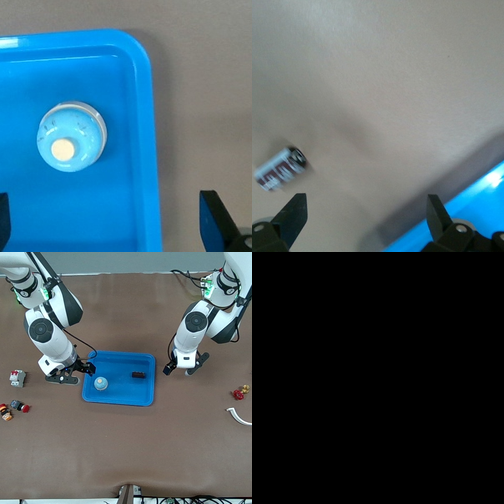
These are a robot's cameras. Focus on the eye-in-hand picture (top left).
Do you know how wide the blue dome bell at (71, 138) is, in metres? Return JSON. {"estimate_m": 0.062}
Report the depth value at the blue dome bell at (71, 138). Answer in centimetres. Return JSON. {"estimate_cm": 27.6}
